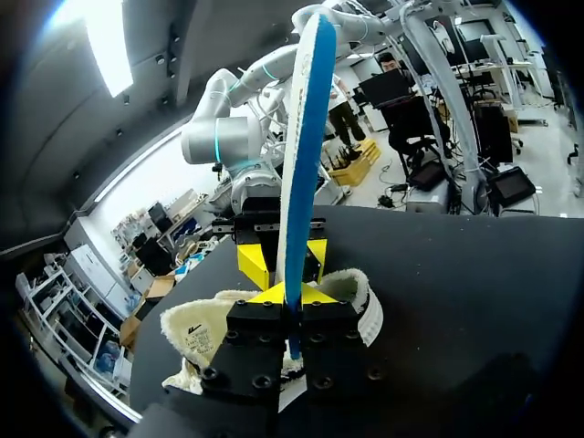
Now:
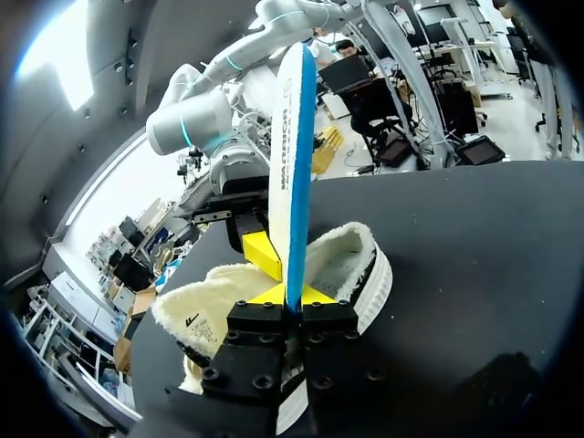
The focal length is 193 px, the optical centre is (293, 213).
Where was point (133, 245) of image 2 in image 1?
[160, 230]
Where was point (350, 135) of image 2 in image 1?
[387, 150]
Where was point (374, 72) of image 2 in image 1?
[413, 89]
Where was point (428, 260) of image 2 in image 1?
[419, 315]
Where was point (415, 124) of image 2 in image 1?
[452, 146]
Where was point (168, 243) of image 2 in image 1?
[194, 236]
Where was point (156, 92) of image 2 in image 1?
[198, 86]
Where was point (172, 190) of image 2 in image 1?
[205, 182]
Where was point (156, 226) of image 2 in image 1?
[185, 216]
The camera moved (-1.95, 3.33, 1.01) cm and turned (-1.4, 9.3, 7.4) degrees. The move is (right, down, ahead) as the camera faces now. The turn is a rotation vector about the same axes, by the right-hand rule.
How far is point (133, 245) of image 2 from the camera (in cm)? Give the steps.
In image 1: (160, 230)
Lens distortion: too large to triangulate
Depth ≈ 304.1 cm
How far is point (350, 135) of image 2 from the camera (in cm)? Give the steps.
In image 1: (387, 150)
Lens distortion: too large to triangulate
Depth ≈ 269.5 cm
